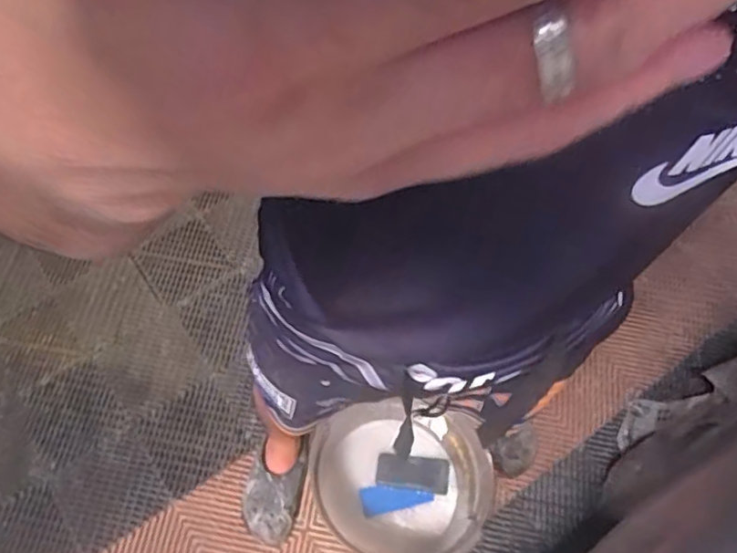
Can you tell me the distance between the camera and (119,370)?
53.03 inches

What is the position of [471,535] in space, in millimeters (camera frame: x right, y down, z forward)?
(172, 435, 1003)

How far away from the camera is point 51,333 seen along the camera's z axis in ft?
4.499

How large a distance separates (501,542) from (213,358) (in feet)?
2.469

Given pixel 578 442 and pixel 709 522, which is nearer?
pixel 709 522

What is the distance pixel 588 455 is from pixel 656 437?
0.167m

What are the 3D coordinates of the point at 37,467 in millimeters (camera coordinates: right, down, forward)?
(-711, 411, 1251)

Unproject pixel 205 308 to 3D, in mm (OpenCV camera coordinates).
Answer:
(-398, 79, 1432)

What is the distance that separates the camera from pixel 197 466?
4.206 feet

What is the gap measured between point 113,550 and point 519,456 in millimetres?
856

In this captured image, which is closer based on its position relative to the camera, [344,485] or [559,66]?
[559,66]

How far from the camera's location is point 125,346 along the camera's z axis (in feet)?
4.501

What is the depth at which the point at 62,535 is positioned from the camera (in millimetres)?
1193

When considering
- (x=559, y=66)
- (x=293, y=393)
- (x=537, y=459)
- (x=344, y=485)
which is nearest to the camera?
(x=559, y=66)

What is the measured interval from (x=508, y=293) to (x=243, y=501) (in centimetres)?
101.7

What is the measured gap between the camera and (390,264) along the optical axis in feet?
1.273

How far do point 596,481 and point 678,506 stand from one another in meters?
0.492

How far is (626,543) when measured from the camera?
86.7 cm

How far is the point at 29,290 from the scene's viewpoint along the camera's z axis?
140.5 centimetres

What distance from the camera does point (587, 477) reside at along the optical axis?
132.1cm

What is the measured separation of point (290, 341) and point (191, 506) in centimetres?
84.0

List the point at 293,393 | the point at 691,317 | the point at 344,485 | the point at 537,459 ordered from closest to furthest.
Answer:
the point at 293,393 < the point at 344,485 < the point at 537,459 < the point at 691,317

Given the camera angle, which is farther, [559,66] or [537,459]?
[537,459]
